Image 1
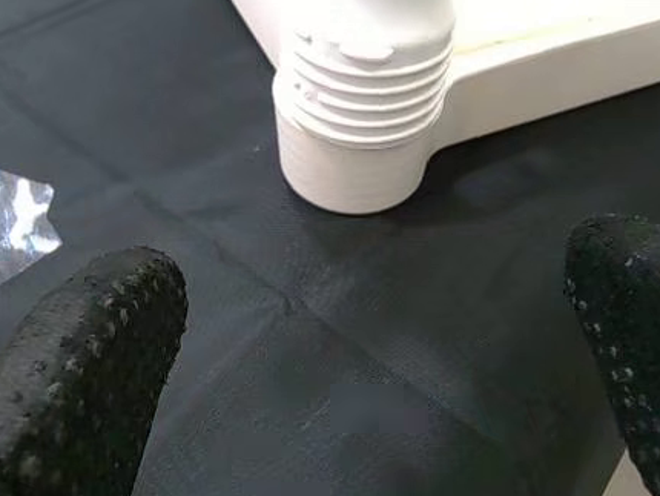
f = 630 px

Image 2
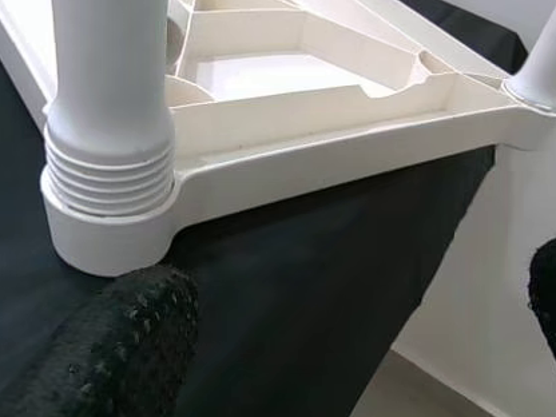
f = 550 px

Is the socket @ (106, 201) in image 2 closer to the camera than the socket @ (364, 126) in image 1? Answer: No
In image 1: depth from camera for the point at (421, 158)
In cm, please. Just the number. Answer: 20.6
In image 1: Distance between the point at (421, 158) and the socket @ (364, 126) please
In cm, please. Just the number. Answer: 3.3
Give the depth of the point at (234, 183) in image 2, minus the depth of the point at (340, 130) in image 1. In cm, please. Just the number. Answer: 6.8
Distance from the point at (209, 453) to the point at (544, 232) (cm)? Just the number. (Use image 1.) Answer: 12.4
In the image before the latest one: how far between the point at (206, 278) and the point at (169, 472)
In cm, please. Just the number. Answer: 5.7
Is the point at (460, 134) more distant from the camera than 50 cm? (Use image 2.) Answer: No
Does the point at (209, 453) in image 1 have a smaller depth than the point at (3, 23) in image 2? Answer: Yes
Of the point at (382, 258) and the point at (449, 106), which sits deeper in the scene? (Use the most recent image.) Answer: point at (449, 106)
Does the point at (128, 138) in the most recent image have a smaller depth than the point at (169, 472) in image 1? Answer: No
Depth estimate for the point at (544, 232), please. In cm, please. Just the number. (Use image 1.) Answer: 20.6
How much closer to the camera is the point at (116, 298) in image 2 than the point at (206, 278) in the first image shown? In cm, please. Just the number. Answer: 10.8
